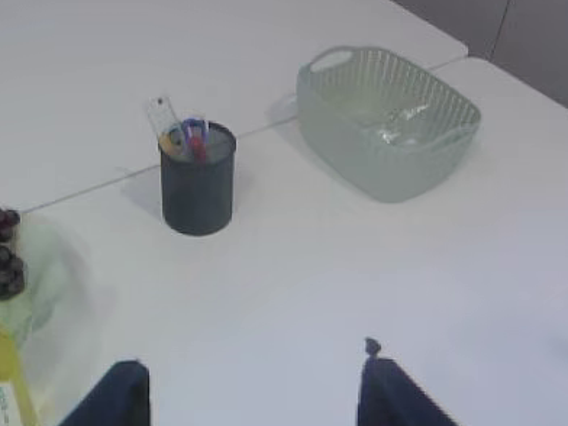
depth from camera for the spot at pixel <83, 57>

approximately 104.0cm

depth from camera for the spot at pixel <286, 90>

approximately 101.3cm

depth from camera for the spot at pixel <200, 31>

approximately 111.7cm

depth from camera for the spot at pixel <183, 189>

approximately 74.4cm

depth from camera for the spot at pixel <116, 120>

approximately 93.5cm

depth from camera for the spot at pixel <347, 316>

approximately 71.9cm

